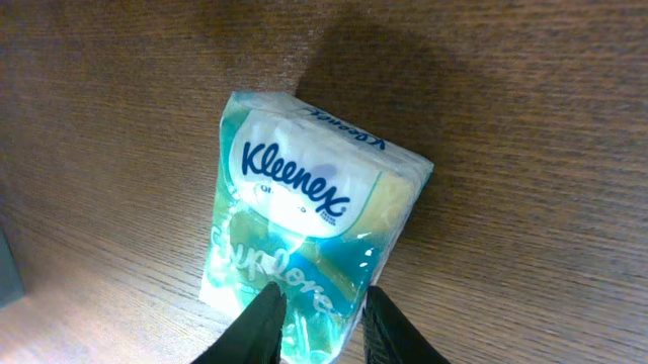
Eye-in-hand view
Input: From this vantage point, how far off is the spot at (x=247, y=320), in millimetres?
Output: 70 millimetres
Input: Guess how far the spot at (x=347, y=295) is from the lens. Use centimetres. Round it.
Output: 8 centimetres
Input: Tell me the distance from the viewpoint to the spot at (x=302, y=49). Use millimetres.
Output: 100 millimetres
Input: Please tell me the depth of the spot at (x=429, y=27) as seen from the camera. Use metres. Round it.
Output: 0.08 metres
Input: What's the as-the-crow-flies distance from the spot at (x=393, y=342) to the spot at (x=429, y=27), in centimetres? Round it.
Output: 7 centimetres
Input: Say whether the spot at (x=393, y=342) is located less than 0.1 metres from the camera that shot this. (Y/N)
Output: Y
